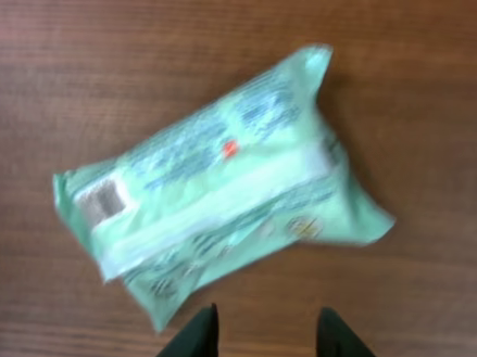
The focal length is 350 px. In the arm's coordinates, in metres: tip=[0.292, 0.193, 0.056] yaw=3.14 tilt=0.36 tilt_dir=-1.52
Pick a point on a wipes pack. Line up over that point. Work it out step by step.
Wipes pack: pixel (235, 186)
Going straight down, the gripper lands at: (270, 259)
Gap right in the image ≈ -0.013 m
Gap up in the image ≈ 0.035 m
Image right, in the arm's axes = (cos(yaw), sin(yaw)) = (cos(3.14), sin(3.14)) = (-1.000, 0.002)
Image up, in the arm's axes = (-sin(yaw), cos(yaw)) = (-0.002, -1.000)
Move = gap right × image right + gap up × image up = -0.013 × (-1.000, 0.002) + 0.035 × (-0.002, -1.000) = (0.013, -0.035) m
Target = tip + move = (0.292, 0.193) + (0.013, -0.035) = (0.305, 0.158) m
Length of the move = √(0.013² + (-0.035)²) = 0.037 m
Lined up already (within 0.02 m)? 0.037 ≥ 0.02, so no
